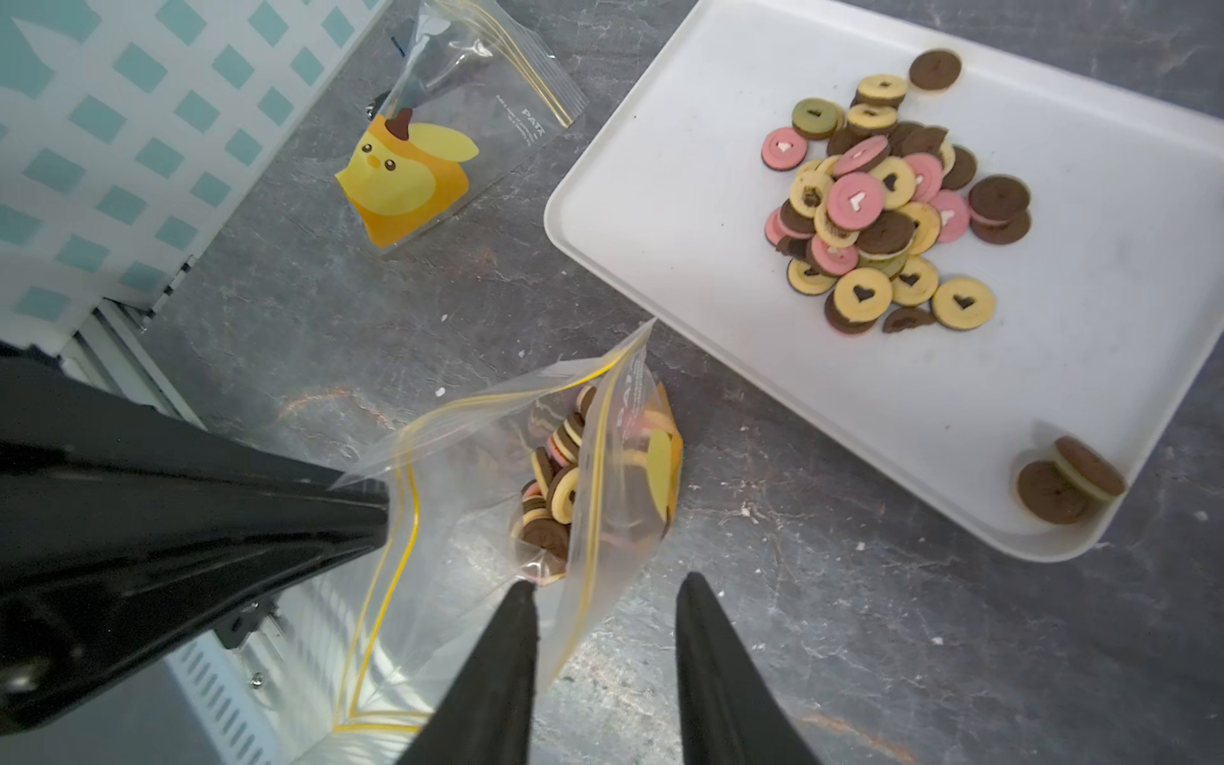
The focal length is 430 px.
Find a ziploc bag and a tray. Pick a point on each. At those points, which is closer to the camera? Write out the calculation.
Ziploc bag: pixel (507, 102), depth ≈ 39.0 cm
Tray: pixel (941, 402), depth ≈ 25.7 cm
Compare the depths: 25.7 < 39.0
Answer: tray
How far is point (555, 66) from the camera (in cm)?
38.4
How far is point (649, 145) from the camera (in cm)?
35.2
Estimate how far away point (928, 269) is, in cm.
26.8
